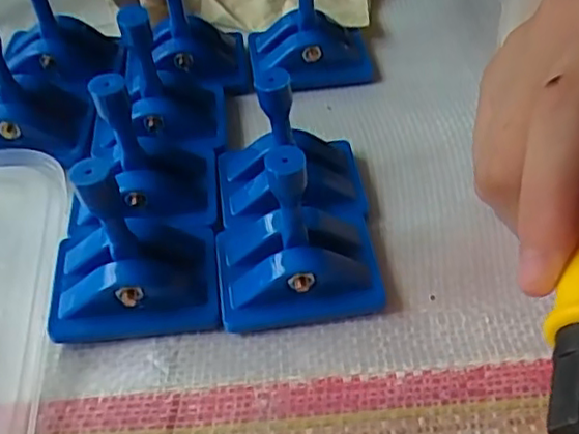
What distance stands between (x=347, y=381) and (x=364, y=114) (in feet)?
0.362

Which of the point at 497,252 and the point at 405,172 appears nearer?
the point at 497,252

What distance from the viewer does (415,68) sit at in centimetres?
26.1

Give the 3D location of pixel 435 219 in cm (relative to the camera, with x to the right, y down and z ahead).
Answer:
(4.5, 0.1, 20.5)

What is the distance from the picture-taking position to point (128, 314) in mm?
176

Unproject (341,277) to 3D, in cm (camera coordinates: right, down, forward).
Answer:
(1.4, 1.6, 17.9)

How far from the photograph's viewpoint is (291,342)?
0.178 m

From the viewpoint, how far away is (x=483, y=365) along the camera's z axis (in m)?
0.167

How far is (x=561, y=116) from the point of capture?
132mm

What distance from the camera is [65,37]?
0.254 metres

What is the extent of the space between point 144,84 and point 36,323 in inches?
3.34

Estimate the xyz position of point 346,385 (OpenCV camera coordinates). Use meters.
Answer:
(0.014, 0.042, 0.166)

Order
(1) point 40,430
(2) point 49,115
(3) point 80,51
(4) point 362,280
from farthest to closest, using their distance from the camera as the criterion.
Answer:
(3) point 80,51 → (2) point 49,115 → (4) point 362,280 → (1) point 40,430

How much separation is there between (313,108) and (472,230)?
0.079m

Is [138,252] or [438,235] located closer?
[138,252]

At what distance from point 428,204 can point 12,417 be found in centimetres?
13.1

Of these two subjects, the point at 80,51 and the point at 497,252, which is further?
the point at 80,51

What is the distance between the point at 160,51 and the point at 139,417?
0.138 metres

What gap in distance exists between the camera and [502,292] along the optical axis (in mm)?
186

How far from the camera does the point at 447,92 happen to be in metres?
0.249

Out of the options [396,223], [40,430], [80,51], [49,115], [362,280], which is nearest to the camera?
[40,430]

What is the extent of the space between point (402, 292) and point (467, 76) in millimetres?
106

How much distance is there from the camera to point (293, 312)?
0.584ft
